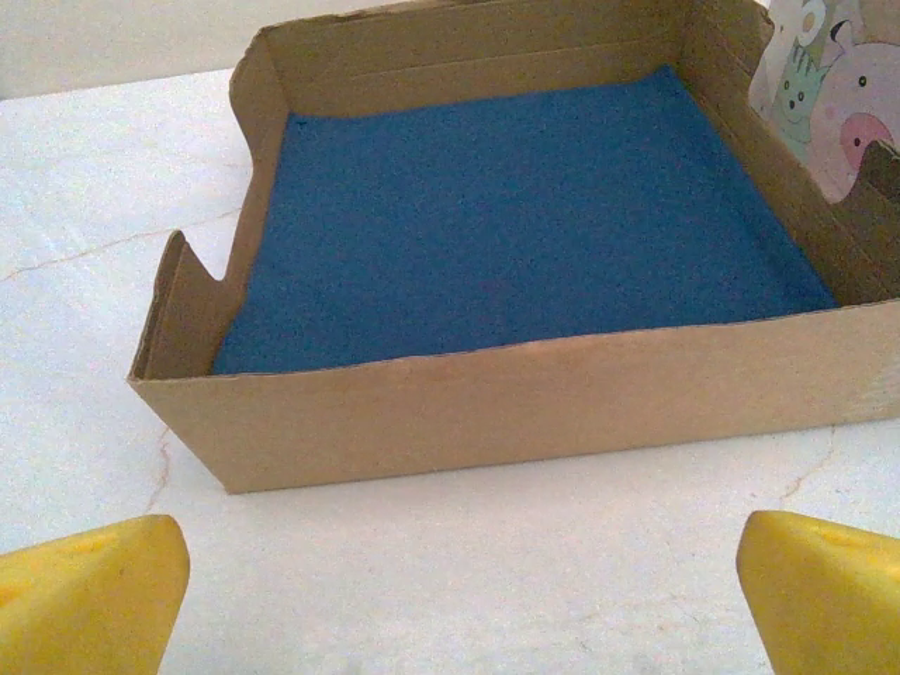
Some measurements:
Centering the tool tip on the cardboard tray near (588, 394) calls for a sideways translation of 32 mm right.
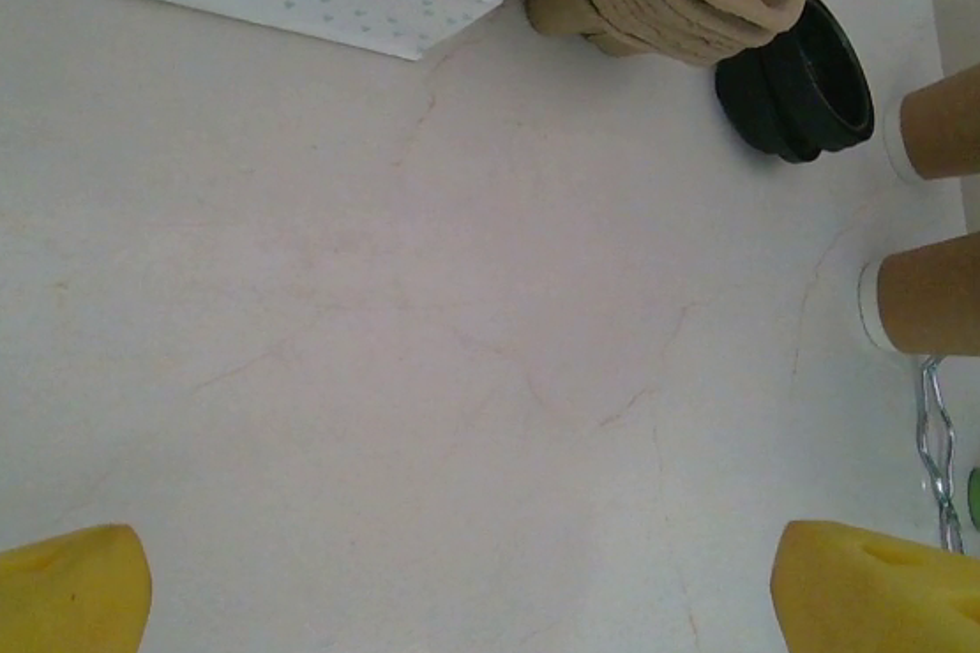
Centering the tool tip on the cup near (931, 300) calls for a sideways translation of 289 mm right.
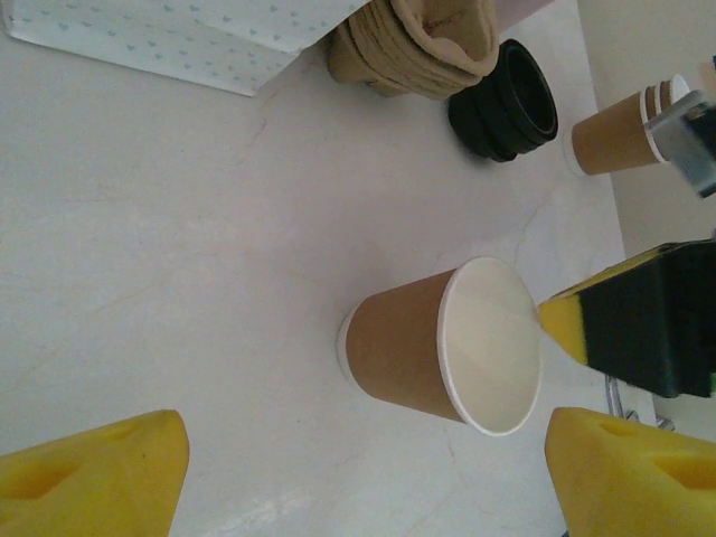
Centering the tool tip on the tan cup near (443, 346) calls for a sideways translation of 34 mm right.
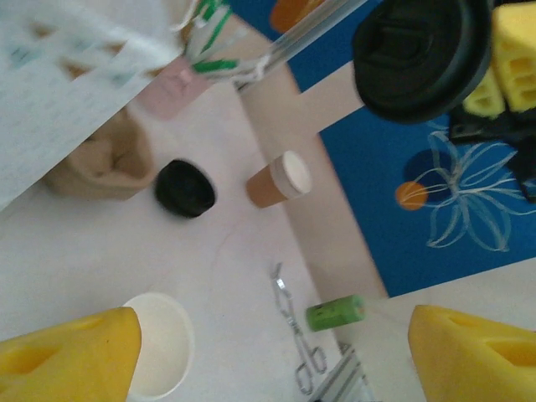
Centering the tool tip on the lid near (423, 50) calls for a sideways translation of 88 mm right.
